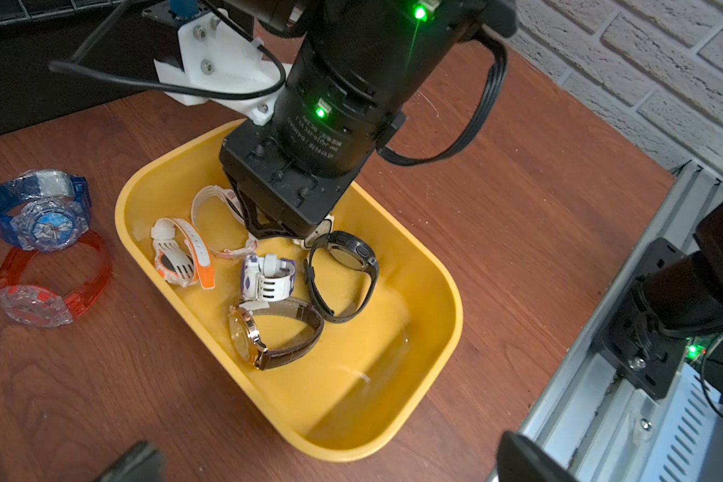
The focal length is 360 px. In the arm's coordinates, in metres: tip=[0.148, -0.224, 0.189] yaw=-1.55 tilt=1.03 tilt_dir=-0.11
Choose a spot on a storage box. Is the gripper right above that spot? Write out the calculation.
Storage box: pixel (350, 447)
Where the gripper would land: (282, 463)
Gap right in the picture ~ 0.034 m
Gap up in the picture ~ 0.005 m
Picture right, in the arm's axes = (cos(yaw), sin(yaw)) = (cos(-1.55), sin(-1.55)) = (0.021, -1.000)
Picture up, in the arm's axes = (-sin(yaw), cos(yaw)) = (1.000, 0.021)
Move = gap right * picture right + gap up * picture up = 0.034 * (0.021, -1.000) + 0.005 * (1.000, 0.021) = (0.006, -0.034) m
Target = tip + move = (0.148, -0.224) + (0.006, -0.034) = (0.154, -0.258) m
Length of the move = sqrt(0.006**2 + (-0.034)**2) = 0.035 m
Lined up (within 0.02 m)? 0.035 >= 0.02, so no
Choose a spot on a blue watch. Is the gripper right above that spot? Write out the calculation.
Blue watch: pixel (44, 217)
Where the gripper would land: (282, 463)
Gap right in the picture ~ -0.177 m
Gap up in the picture ~ 0.137 m
Picture right, in the arm's axes = (cos(yaw), sin(yaw)) = (cos(-1.55), sin(-1.55)) = (0.021, -1.000)
Picture up, in the arm's axes = (-sin(yaw), cos(yaw)) = (1.000, 0.021)
Move = gap right * picture right + gap up * picture up = -0.177 * (0.021, -1.000) + 0.137 * (1.000, 0.021) = (0.133, 0.180) m
Target = tip + move = (0.148, -0.224) + (0.133, 0.180) = (0.281, -0.044) m
Length of the move = sqrt(0.133**2 + 0.180**2) = 0.224 m
Lined up (within 0.02 m)? 0.224 >= 0.02, so no
